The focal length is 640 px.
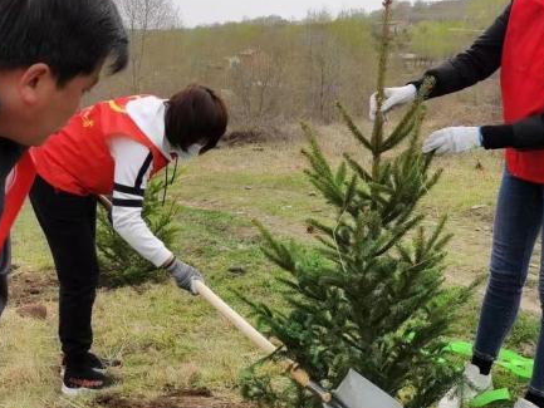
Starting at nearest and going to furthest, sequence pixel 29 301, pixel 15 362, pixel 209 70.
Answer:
1. pixel 15 362
2. pixel 29 301
3. pixel 209 70

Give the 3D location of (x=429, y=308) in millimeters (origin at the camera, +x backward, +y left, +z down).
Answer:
(-2871, -698, 463)

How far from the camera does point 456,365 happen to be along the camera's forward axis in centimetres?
337

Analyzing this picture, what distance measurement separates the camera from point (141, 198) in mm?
3262

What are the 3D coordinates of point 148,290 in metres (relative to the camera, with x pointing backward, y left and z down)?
(-5.84, 1.12, 0.79)

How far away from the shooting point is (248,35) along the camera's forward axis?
2599 centimetres

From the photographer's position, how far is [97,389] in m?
3.74

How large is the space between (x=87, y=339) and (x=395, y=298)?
1.95 metres

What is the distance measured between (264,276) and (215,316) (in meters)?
1.12

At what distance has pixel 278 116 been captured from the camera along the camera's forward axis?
65.8 ft

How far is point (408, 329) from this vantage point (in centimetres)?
287

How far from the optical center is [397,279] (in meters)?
2.73

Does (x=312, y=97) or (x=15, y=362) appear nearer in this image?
(x=15, y=362)

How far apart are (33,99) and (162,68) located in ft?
76.8

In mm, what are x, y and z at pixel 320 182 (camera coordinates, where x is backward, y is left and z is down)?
(-2730, -208, -91)

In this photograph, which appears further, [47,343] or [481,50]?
[47,343]

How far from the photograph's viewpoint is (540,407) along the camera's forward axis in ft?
9.79

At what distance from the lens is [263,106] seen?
2015cm

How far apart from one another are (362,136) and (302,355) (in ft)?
3.30

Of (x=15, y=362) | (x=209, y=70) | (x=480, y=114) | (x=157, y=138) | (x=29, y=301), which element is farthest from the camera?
(x=209, y=70)

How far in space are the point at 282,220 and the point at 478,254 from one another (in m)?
3.06

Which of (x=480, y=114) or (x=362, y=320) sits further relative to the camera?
(x=480, y=114)

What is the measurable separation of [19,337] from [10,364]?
0.58m
